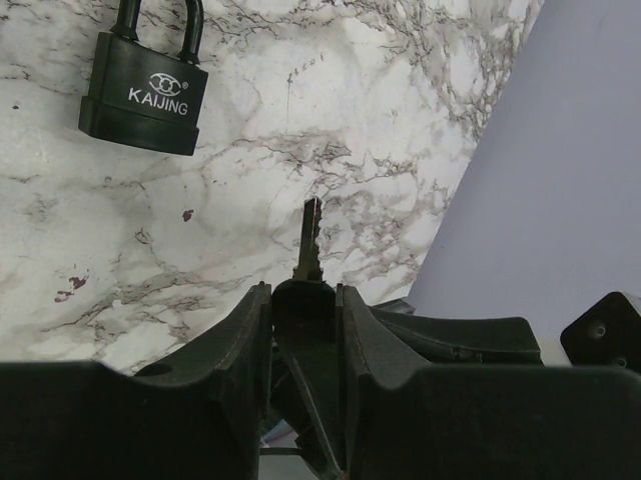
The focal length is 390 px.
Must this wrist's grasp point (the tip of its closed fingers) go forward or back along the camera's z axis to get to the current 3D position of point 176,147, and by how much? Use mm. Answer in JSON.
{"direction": "forward", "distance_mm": 66}

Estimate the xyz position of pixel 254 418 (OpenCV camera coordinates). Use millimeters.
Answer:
(-17, 43, 97)

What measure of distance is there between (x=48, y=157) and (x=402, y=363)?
0.21 meters

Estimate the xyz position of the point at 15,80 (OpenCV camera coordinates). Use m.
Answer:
(-0.138, -0.074, 0.174)

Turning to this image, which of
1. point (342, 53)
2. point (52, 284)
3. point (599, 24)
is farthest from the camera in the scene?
point (599, 24)

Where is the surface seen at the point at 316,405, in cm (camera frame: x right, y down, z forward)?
(-0.3, 6.4, 15.7)

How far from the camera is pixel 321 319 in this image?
5.81 inches

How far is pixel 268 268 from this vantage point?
1.209ft

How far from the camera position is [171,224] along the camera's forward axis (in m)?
0.27

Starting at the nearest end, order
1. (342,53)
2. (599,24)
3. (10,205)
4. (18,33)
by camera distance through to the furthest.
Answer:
(18,33) → (10,205) → (342,53) → (599,24)

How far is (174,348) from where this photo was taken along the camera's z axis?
0.33 metres

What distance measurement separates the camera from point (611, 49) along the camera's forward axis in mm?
504

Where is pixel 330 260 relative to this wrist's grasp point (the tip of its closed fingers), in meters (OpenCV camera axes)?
(0.014, -0.001, 0.291)

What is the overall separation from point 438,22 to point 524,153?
27.7 centimetres

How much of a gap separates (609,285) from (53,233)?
61.3 centimetres

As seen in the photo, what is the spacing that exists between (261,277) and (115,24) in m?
0.23

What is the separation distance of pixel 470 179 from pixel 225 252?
17.47 inches

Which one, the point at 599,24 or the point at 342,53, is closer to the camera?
the point at 342,53

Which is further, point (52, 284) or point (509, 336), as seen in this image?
point (52, 284)

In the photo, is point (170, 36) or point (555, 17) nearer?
point (170, 36)

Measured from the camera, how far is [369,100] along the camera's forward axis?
1.176 ft

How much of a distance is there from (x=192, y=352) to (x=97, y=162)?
17.8cm

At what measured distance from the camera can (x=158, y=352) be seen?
31.6 centimetres

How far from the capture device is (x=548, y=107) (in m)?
0.55

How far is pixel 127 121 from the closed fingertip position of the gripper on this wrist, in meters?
0.13

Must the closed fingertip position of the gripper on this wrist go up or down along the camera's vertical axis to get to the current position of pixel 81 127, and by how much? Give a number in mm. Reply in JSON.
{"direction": "up", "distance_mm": 76}

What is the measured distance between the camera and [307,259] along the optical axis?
0.15m
